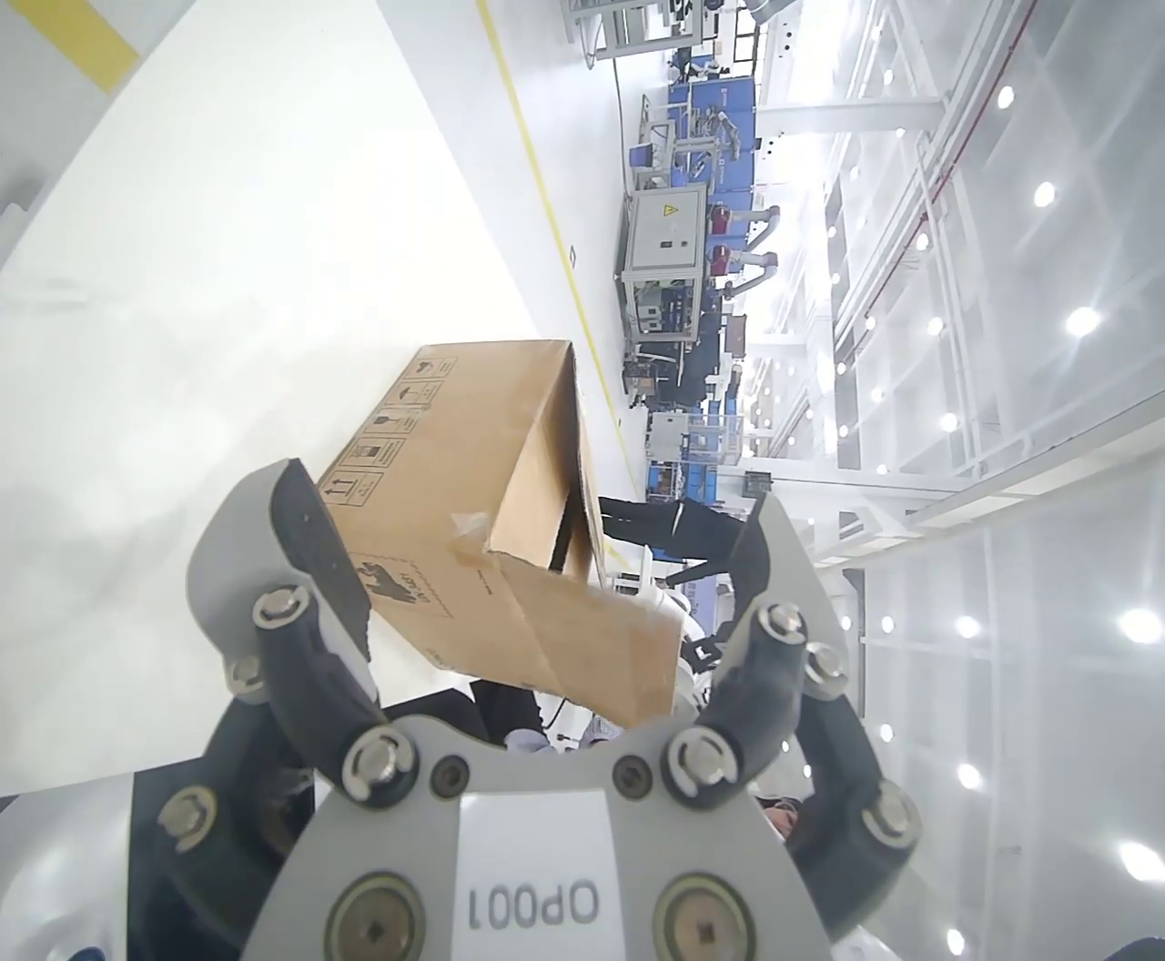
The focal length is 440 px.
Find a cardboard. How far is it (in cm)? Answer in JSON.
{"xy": [459, 499], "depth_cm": 29.9}
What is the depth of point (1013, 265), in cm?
429.9
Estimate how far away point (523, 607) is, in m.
0.31
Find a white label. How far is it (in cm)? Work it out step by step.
Pixel: (535, 859)
Opposite edges: (457, 875), (617, 875)
Size in the image = 617 - 457 = 160 px
Physical size: about 2.0 cm
Distance from the camera = focal length * physical size / size in the image = 440 * 2.0 / 160 = 5.5 cm
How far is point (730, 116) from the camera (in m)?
4.84
